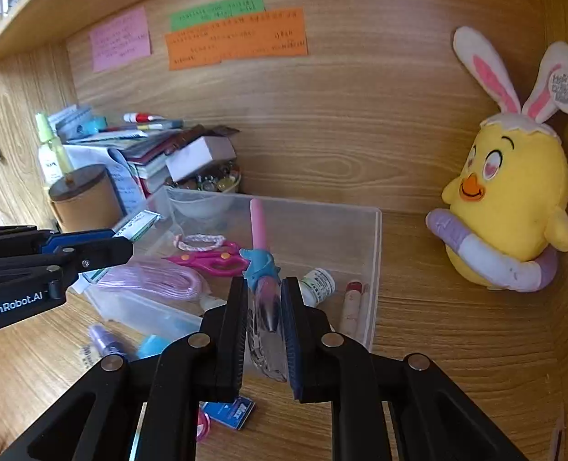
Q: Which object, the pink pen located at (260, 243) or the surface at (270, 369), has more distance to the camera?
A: The pink pen located at (260, 243).
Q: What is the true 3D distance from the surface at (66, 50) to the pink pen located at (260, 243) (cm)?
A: Approx. 57.8 centimeters.
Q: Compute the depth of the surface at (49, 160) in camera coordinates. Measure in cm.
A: Approx. 28.9 centimeters.
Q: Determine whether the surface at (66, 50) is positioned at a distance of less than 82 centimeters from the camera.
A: Yes.
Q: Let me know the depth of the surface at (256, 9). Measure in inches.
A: Approx. 10.5 inches.
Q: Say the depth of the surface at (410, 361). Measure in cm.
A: Approx. 6.7 centimeters.
